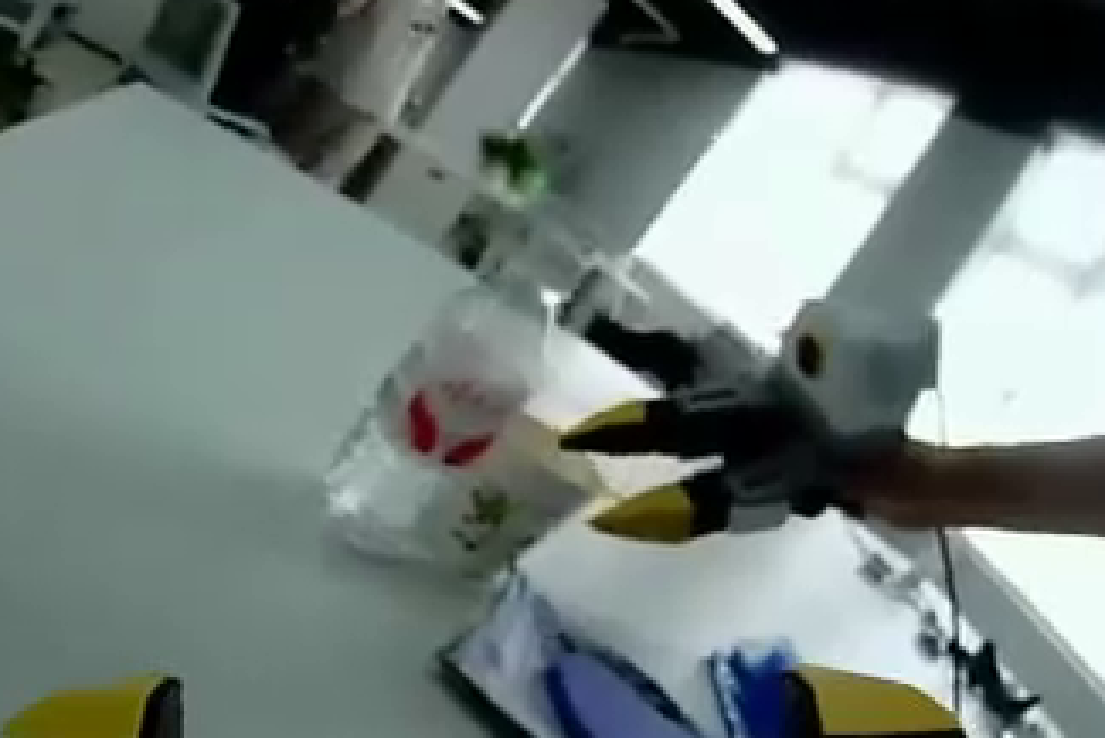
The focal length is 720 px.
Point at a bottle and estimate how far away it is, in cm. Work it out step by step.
Pixel: (396, 477)
Opposite edges: (372, 554), (507, 272)
Size in pixels = √((507 − 372)² + (554 − 272)²) = 313 px
Real size ≈ 15.6 cm
Depth = focal length × real size ÷ size in pixels = 720 × 15.6 ÷ 313 = 35.9 cm
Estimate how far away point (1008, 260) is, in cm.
240.4
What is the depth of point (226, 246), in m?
0.600
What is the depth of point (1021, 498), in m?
0.304
